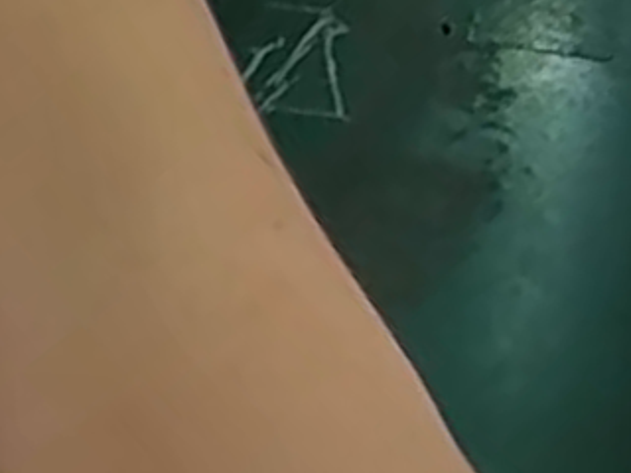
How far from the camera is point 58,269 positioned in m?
0.179

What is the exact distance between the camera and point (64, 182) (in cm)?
19.1

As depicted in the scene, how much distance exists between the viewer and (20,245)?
0.187 metres

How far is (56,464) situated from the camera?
155 mm

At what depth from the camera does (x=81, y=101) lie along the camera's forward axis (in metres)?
0.210

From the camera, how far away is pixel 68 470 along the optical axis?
0.500 feet

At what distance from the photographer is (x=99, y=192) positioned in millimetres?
186
